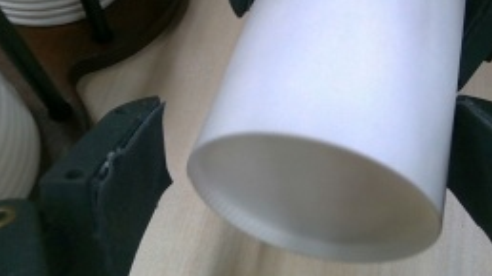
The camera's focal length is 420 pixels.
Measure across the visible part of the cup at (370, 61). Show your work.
Actual size ≈ 5.0 cm
Edges: (238, 44), (459, 73)
Size in the image = sqrt((459 - 238)^2 + (73 - 44)^2) = 223 px
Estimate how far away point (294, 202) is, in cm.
8.9
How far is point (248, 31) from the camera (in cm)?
9.7
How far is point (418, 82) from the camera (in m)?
0.08
